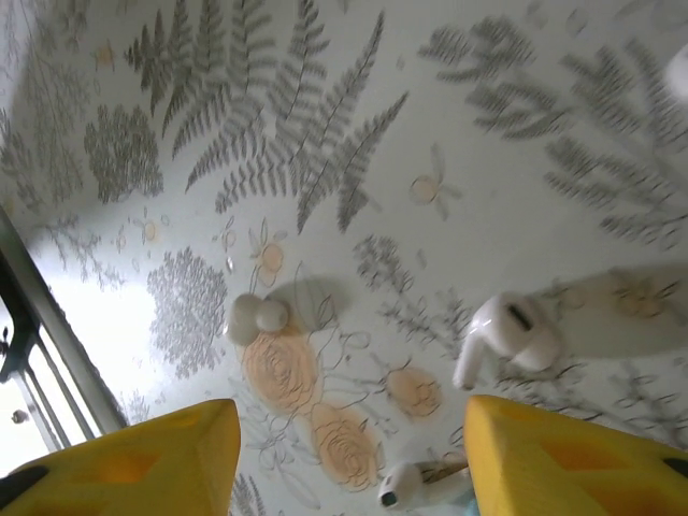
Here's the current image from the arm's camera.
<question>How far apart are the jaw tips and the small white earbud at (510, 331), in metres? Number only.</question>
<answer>0.05</answer>
